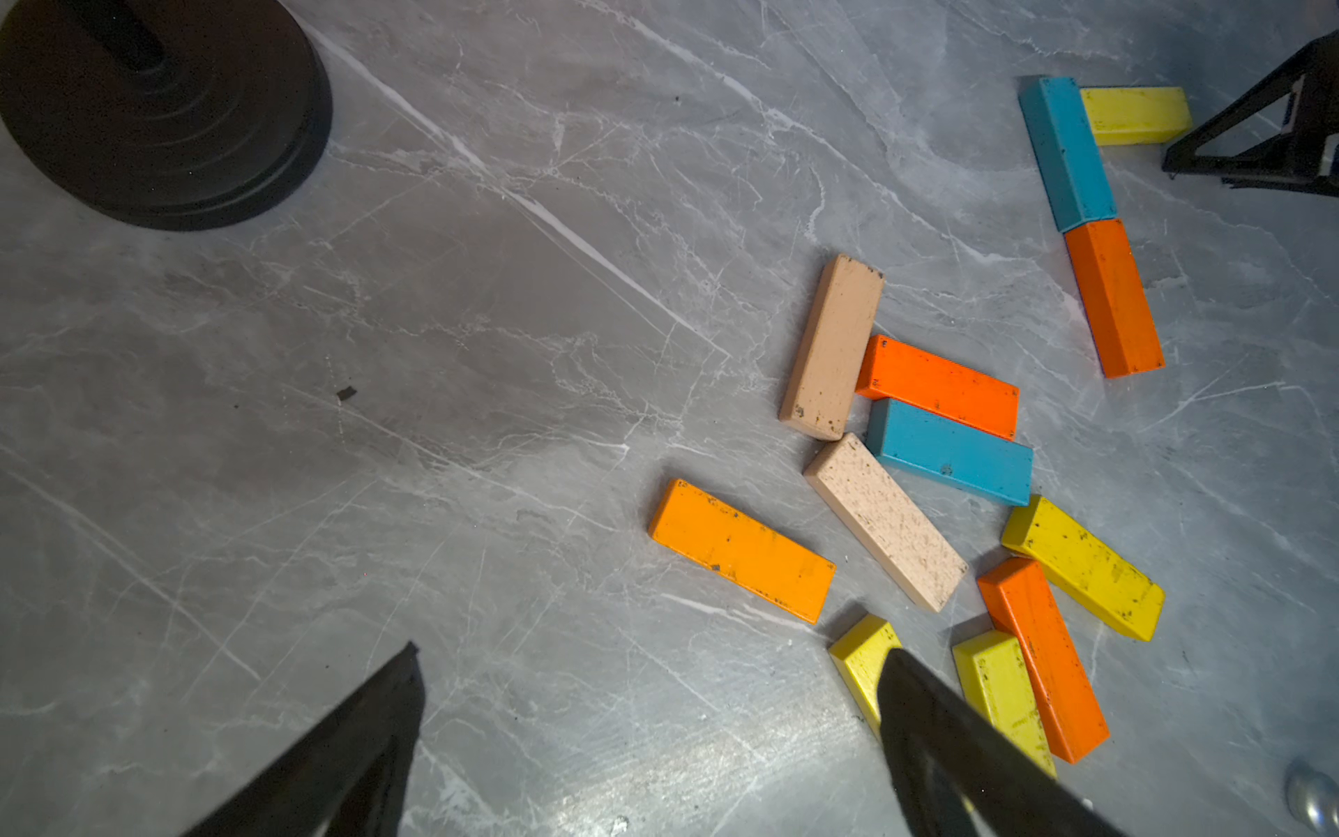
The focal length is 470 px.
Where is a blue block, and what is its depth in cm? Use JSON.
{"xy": [1081, 196], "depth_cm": 28.4}
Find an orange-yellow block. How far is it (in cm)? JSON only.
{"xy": [699, 527], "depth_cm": 20.9}
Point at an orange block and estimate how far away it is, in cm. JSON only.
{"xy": [1015, 591], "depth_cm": 23.8}
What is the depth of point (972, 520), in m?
0.254
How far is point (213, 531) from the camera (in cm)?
18.5
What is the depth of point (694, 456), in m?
0.228
